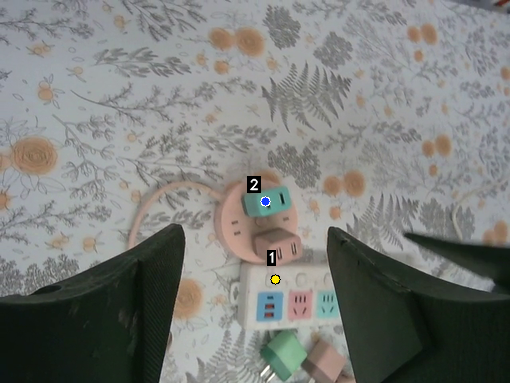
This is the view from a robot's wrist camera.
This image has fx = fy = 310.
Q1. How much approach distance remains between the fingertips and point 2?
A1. 5.0in

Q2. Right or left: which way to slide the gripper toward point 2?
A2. right

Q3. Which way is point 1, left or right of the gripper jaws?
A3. right

